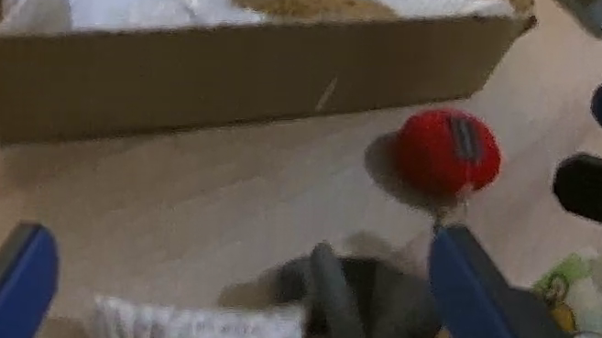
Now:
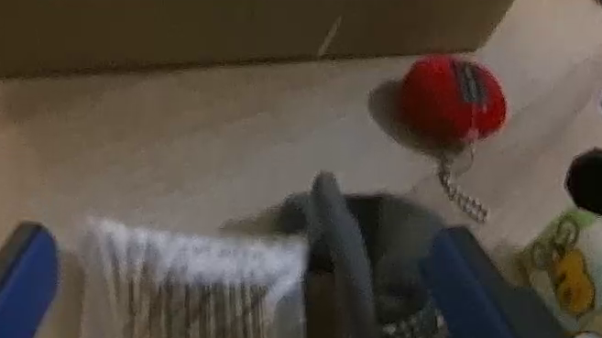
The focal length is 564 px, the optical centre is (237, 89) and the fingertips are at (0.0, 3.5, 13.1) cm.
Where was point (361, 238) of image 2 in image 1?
[356, 306]
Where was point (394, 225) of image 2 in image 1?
[388, 290]
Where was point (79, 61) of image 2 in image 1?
[79, 127]
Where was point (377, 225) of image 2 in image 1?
[371, 291]
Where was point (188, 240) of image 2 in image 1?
[191, 316]
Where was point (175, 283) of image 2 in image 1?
out of view
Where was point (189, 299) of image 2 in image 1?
out of view
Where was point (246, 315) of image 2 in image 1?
out of view
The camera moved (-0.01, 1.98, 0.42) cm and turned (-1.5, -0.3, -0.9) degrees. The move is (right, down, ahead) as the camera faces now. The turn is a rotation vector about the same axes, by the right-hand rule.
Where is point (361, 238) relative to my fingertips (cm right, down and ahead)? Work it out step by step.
In image 1: (356, 306)
Lens distortion: too large to triangulate
Depth ≈ 16.5 cm
Right of the camera ≈ 3.8 cm
Down from the camera ≈ 4.6 cm
From the fingertips = (right, down, depth) − fingertips = (3.8, 4.6, 16.5) − (0.0, 3.5, 13.1) = (3.8, 1.1, 3.4) cm
Between the fingers? no
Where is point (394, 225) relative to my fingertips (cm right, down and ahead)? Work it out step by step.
In image 1: (388, 290)
Lens distortion: too large to triangulate
Depth ≈ 16.7 cm
Right of the camera ≈ 4.9 cm
Down from the camera ≈ 4.2 cm
From the fingertips = (right, down, depth) − fingertips = (4.9, 4.2, 16.7) − (0.0, 3.5, 13.1) = (4.9, 0.7, 3.6) cm
Between the fingers? no
